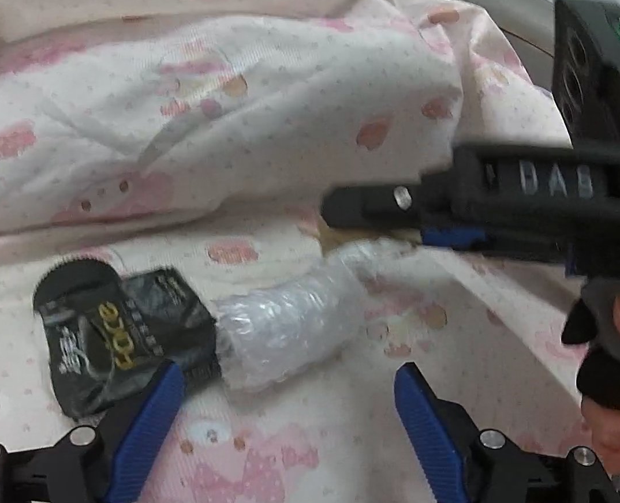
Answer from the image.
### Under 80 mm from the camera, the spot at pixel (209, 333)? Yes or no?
no

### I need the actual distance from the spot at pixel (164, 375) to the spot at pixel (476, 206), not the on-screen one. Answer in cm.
The direct distance between the spot at pixel (164, 375) and the spot at pixel (476, 206) works out to 10.1 cm.

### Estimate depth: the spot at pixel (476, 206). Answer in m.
The spot at pixel (476, 206) appears at a camera distance of 0.081 m.

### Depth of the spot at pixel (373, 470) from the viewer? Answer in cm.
In this image, the depth of the spot at pixel (373, 470) is roughly 11.7 cm.

